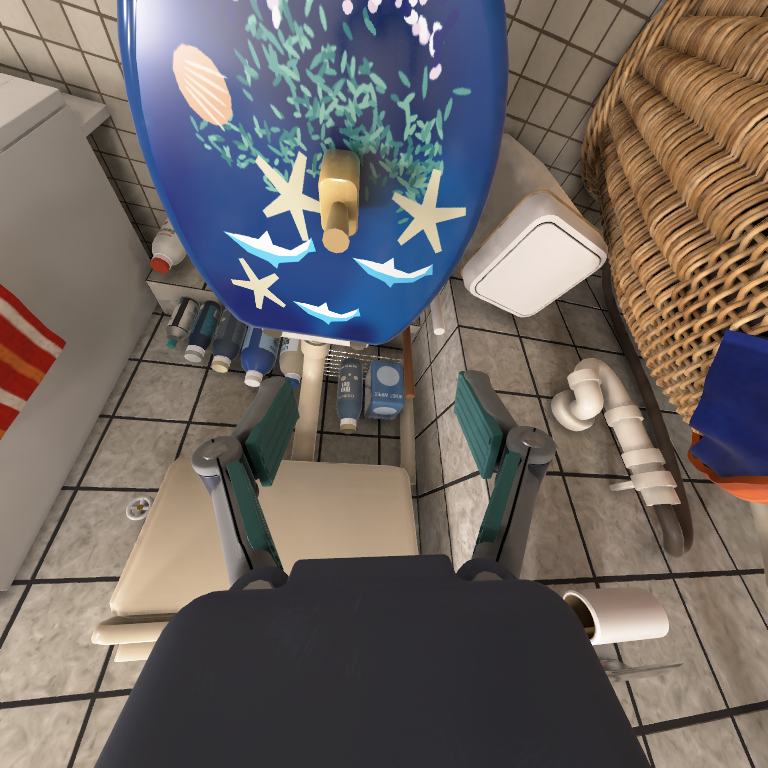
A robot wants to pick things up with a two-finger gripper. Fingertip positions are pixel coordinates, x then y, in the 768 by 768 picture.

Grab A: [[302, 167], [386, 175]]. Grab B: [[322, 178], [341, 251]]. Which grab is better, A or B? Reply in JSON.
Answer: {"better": "B", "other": "misses"}

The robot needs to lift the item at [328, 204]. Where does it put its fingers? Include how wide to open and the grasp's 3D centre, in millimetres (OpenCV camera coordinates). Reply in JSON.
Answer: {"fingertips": [[313, 215], [363, 220]], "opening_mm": 43, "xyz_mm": [-39, -144, 246]}

